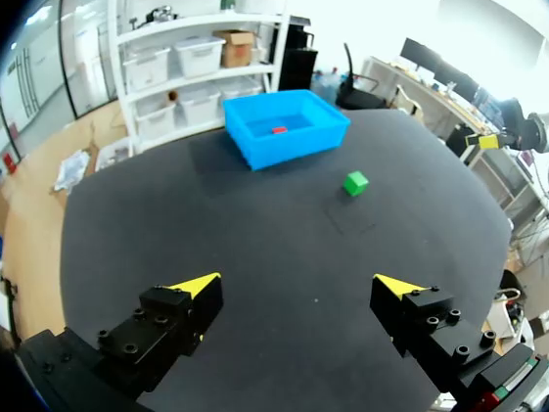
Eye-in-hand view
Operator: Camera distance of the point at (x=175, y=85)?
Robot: 104.0 cm
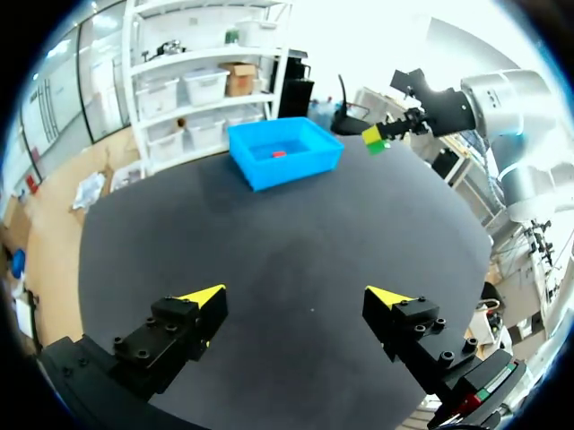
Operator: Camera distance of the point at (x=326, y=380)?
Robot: 18.3 cm
